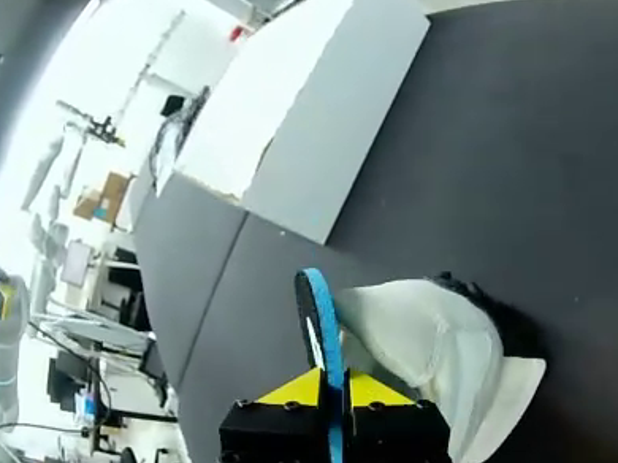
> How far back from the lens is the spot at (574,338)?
0.13 m.
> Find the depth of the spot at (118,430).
3.40 m.
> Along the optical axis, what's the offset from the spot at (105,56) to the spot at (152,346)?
-1.60 m.
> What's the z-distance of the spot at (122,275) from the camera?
3.94 m.
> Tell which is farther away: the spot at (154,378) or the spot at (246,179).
The spot at (154,378).
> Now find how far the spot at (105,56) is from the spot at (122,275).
2.89 m.
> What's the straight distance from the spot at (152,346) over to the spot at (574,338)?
2.00 m.
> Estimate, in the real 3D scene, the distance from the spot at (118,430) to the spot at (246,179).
4.84 m.
